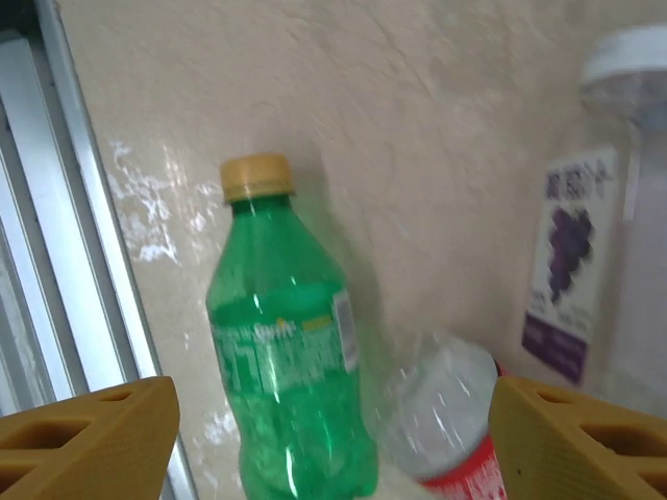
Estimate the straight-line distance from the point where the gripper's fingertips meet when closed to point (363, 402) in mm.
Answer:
95

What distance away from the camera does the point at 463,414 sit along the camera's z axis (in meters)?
0.15

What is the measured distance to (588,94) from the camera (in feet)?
0.57

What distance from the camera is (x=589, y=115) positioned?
0.653 feet

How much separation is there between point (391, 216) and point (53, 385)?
0.664 feet

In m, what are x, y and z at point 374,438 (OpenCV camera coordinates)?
(0.018, 0.080, 0.172)

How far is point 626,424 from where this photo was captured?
0.230 feet

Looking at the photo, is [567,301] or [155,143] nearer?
[567,301]

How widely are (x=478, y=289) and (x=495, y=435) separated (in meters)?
0.13

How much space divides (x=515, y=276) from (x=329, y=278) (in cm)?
10.5

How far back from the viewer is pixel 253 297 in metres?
0.16

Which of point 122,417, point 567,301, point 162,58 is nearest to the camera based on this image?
point 122,417

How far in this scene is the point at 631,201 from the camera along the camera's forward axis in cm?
20.9

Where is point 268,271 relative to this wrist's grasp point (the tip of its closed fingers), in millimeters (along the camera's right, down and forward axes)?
(-26, -24, 69)

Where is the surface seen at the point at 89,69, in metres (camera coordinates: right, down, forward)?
(-0.123, -0.091, 0.208)

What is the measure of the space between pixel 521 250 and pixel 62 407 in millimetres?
202

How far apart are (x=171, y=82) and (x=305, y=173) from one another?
3.24 inches

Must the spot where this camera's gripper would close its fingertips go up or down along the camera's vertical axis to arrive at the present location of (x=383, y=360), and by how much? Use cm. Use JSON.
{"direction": "down", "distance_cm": 2.6}

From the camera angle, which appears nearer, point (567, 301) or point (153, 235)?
point (567, 301)

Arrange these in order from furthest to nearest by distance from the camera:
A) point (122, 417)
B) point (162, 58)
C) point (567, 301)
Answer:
point (162, 58), point (567, 301), point (122, 417)

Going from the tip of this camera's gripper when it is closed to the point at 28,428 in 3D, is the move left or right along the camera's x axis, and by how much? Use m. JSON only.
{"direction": "left", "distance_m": 0.052}

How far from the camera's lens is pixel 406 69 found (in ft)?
0.67

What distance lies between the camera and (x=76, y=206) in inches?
8.38

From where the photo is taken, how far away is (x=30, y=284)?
0.22 meters

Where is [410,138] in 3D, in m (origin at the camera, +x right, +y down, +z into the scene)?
(0.040, -0.055, 0.208)

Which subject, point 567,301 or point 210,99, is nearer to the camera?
point 567,301

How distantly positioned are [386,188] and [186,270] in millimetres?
112
